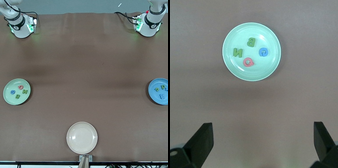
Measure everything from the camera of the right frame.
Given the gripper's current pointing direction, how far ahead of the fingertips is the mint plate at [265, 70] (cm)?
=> 43.7 cm
